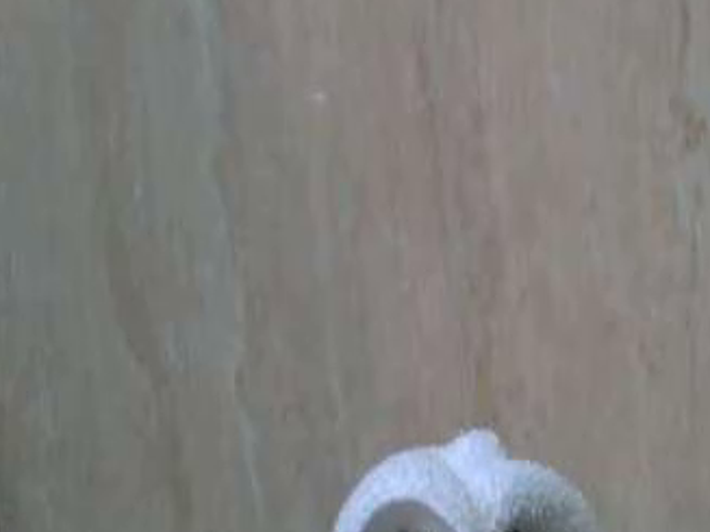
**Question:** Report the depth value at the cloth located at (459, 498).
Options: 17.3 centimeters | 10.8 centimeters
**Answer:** 17.3 centimeters

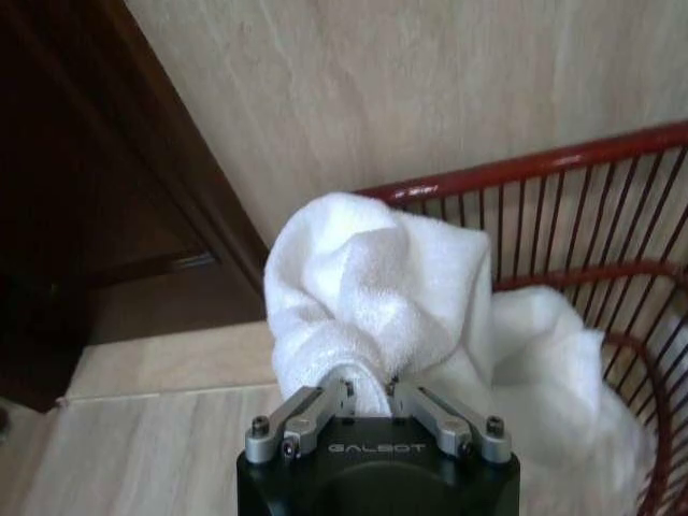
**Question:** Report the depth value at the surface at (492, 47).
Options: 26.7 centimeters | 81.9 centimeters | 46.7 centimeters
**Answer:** 26.7 centimeters

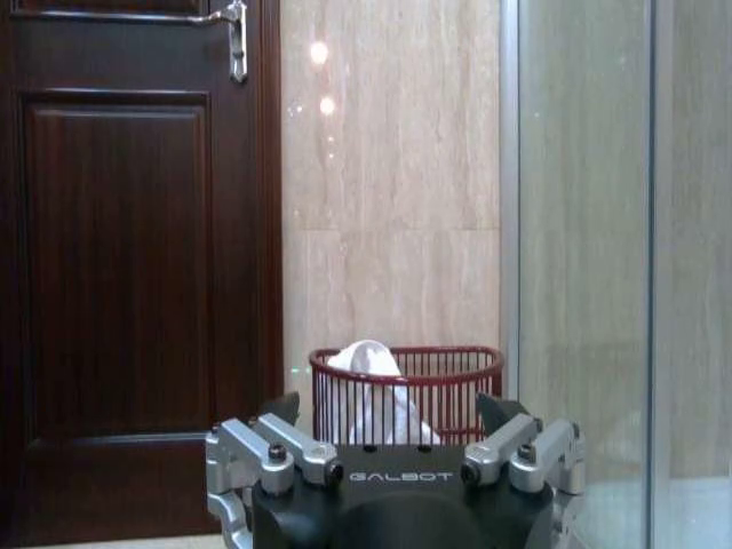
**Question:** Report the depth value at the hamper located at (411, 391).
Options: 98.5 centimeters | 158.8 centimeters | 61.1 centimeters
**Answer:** 61.1 centimeters

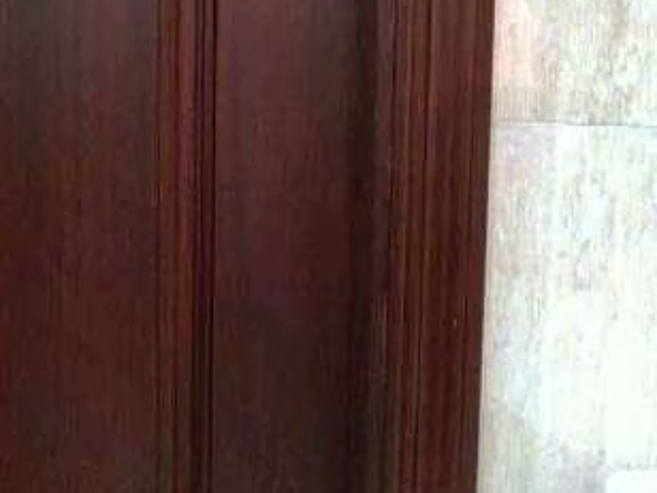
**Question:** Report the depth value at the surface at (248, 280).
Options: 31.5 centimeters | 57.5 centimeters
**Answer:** 57.5 centimeters

